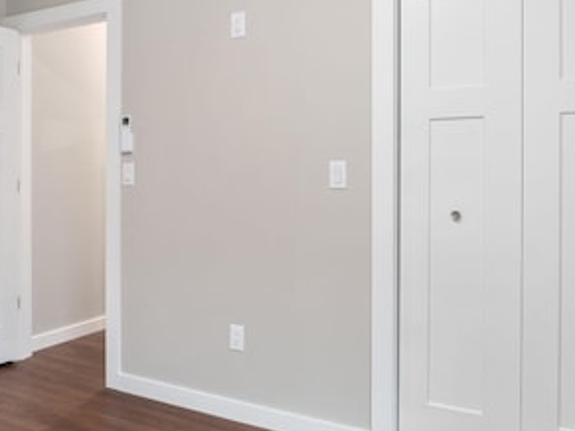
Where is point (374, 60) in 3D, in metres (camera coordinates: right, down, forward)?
(0.34, -0.65, 2.50)

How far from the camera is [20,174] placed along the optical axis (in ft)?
11.6

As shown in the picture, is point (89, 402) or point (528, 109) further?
point (89, 402)

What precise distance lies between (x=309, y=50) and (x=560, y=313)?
4.64 feet

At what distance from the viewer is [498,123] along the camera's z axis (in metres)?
2.40

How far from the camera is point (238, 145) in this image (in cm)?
282

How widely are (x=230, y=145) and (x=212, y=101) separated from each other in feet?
0.79

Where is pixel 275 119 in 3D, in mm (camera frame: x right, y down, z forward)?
(-66, -445, 2727)

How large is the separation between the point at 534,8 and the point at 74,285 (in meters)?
3.33

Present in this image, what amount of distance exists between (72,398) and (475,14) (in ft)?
8.57

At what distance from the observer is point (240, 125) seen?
2809 mm

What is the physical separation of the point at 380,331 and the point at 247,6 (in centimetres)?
157

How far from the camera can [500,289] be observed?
2436 millimetres

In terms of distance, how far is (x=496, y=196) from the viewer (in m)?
2.42

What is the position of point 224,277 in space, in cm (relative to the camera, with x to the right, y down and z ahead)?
(-32, 30, 290)

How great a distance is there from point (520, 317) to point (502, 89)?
33.7 inches

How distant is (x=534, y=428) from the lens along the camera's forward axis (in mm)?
2424

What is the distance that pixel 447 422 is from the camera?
2557 millimetres

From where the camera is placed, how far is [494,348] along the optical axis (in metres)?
2.46

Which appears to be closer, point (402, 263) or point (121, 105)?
point (402, 263)
